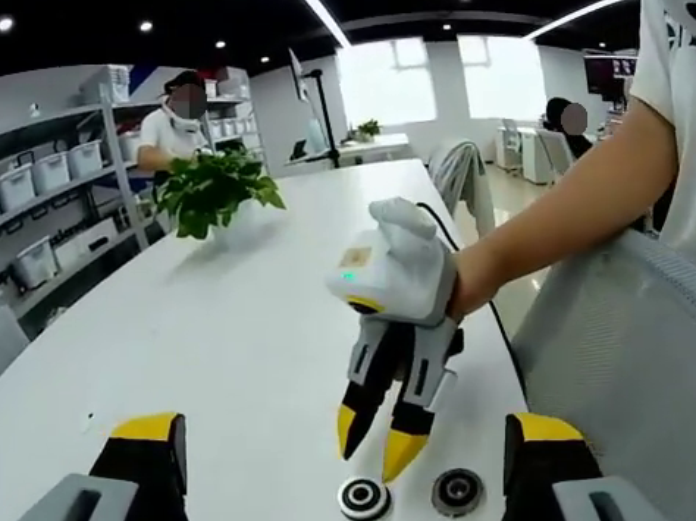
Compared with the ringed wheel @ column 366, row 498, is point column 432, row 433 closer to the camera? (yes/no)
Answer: No.
